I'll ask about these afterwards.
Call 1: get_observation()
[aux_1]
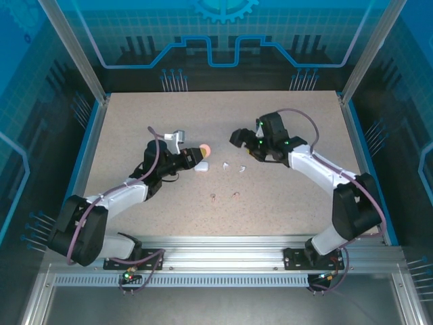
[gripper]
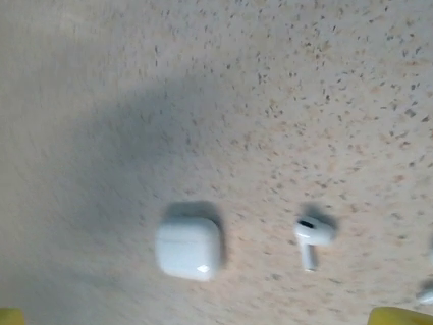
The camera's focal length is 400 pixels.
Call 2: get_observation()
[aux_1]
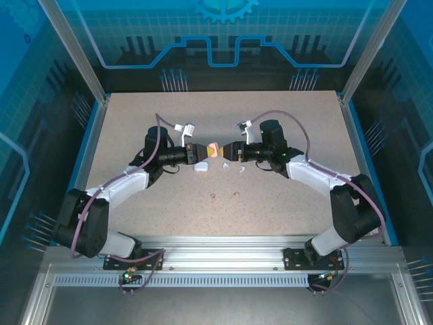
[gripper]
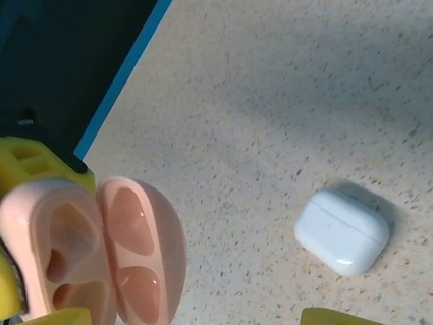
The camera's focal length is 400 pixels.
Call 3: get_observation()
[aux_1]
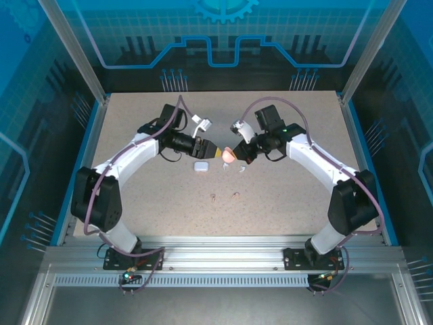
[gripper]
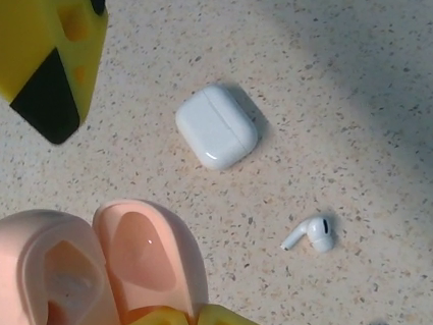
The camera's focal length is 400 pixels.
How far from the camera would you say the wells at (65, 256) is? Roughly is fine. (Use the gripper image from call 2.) It's about 10cm away.
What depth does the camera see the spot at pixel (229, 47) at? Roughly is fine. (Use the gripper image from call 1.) The camera is 28cm from the spot at pixel (229, 47).
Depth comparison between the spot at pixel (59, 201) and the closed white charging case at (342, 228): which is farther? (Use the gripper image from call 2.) The closed white charging case at (342, 228) is further away.
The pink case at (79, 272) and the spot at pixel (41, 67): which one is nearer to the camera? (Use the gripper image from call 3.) The pink case at (79, 272) is nearer.
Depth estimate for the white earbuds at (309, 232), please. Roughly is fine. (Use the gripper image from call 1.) That's 22cm.
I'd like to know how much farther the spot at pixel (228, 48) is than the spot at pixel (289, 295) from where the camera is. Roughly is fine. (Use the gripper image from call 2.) About 18cm.
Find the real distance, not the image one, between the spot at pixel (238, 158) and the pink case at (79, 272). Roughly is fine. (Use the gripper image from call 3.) About 20cm, straight-line.
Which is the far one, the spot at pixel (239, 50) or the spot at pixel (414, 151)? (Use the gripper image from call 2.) The more distant is the spot at pixel (239, 50).
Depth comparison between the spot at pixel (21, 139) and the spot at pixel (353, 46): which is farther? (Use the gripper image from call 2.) The spot at pixel (353, 46) is further.
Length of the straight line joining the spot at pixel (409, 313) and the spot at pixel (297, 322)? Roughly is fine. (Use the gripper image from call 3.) Approximately 6cm.
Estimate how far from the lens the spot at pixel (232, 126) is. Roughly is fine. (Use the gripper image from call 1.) The camera is 28cm from the spot at pixel (232, 126).
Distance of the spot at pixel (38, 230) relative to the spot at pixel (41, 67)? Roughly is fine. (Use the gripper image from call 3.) My estimate is 5cm.
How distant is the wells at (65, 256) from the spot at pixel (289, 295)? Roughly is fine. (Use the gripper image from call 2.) ~21cm
